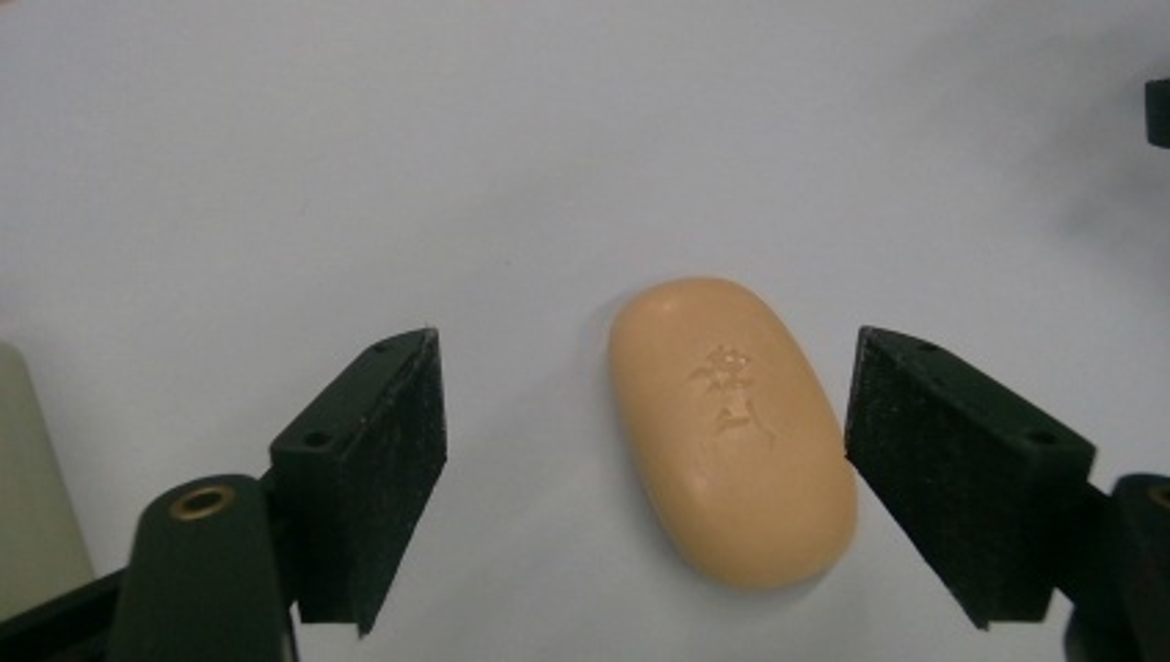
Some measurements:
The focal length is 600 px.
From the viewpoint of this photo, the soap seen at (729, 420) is 15.8 centimeters away.
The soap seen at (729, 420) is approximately 5.6 centimeters in width.
